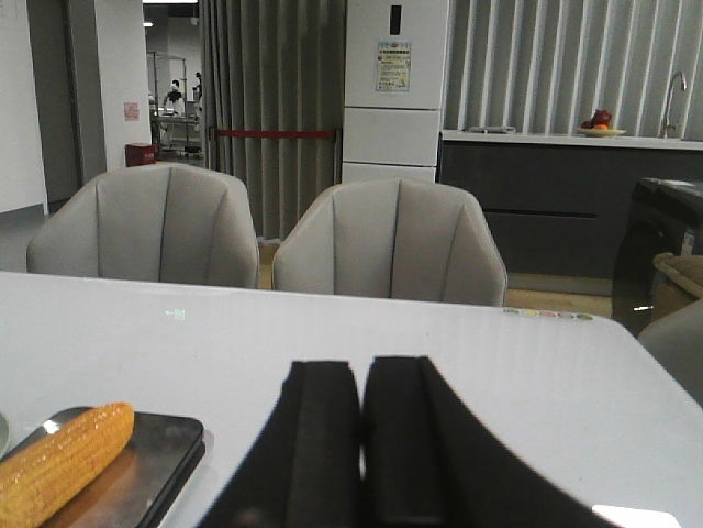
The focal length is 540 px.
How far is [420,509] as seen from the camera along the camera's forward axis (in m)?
0.076

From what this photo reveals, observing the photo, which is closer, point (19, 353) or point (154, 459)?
point (154, 459)

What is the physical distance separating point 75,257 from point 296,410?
1.223 m

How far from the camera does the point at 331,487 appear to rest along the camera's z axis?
76 millimetres

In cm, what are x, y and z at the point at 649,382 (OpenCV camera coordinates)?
(35.8, 15.6, 64.9)

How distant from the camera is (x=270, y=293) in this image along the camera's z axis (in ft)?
2.993

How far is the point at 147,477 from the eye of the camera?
0.399 meters

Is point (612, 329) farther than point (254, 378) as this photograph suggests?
Yes

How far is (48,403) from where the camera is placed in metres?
0.563

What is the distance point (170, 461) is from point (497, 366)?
1.353 feet

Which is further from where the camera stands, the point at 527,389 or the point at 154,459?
the point at 527,389

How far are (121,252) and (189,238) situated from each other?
0.156 metres

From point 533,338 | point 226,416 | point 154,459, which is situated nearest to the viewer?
point 154,459

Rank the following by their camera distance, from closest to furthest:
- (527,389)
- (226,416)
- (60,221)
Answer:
(226,416) → (527,389) → (60,221)

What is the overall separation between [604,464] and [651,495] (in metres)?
0.046

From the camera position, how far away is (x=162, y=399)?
1.886ft

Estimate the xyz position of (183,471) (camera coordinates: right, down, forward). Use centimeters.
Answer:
(-12.5, 16.7, 41.5)

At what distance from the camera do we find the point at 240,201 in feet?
3.944

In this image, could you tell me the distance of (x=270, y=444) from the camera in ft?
0.281

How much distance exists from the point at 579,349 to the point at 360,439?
71.8cm

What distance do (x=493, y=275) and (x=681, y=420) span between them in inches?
19.31

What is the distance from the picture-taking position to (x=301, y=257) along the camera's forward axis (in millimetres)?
1141

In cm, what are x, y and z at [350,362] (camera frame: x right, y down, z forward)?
(0.3, 13.8, 67.3)
